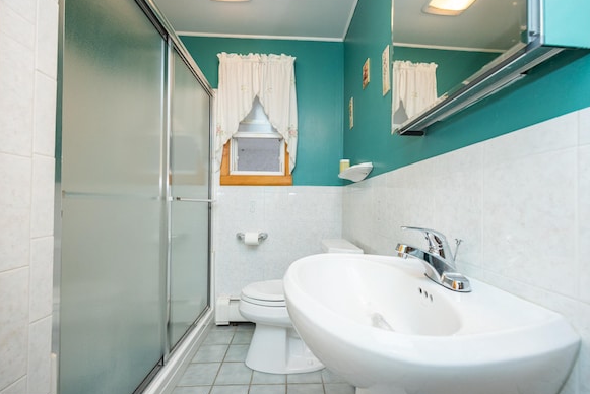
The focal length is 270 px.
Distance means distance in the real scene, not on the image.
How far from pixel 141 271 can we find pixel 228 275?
3.52 feet

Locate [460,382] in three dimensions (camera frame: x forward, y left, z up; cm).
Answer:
(34, -22, -24)

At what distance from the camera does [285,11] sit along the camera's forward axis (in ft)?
6.62

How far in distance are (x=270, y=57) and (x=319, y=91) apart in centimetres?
48

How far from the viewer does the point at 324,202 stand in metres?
2.26

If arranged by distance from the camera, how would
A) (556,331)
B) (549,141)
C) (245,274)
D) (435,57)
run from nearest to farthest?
(556,331)
(549,141)
(435,57)
(245,274)

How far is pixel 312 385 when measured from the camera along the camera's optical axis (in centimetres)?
140

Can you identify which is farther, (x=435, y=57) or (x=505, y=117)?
(x=435, y=57)

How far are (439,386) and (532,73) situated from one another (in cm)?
60

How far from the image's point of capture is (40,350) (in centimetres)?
66

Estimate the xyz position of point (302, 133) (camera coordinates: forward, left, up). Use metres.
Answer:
(2.31, -0.07, 0.54)

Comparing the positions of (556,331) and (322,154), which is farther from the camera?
(322,154)

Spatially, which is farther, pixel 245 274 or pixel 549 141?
pixel 245 274

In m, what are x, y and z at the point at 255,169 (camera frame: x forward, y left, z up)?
(2.34, 0.34, 0.24)

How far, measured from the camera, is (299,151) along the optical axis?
90.6 inches

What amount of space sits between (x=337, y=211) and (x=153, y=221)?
1404 millimetres

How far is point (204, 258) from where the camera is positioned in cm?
210

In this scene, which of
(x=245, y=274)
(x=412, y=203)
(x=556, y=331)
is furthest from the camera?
(x=245, y=274)

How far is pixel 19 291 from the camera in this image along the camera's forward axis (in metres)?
0.62

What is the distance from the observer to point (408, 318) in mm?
686

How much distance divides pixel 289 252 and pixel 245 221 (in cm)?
45

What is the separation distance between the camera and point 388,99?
128 centimetres

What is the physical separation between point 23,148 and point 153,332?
39.7 inches
